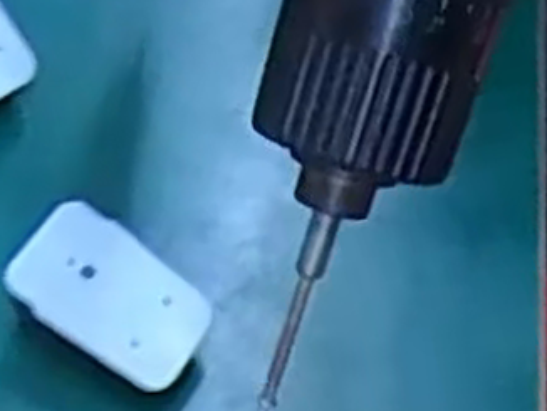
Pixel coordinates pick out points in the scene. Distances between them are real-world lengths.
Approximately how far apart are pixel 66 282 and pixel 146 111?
0.382ft

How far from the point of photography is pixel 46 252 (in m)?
0.47

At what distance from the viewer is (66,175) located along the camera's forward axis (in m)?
0.54

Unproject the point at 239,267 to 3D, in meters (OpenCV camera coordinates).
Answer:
(-0.014, 0.024, 0.529)

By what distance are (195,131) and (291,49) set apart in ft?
1.16

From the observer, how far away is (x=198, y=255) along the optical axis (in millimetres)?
527

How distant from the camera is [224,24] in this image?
1.973ft

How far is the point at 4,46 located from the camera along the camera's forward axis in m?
0.55

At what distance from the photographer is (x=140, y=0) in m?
0.60

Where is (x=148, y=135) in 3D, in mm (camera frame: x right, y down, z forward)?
(-52, -29, 557)

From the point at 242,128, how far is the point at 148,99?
1.67 inches

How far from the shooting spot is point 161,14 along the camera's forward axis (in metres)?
0.60

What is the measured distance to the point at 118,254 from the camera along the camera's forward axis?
1.584 ft

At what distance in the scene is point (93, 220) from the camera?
1.586 ft

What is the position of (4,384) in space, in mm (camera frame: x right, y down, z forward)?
(-97, 65, 482)

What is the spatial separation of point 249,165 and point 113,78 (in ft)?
0.24
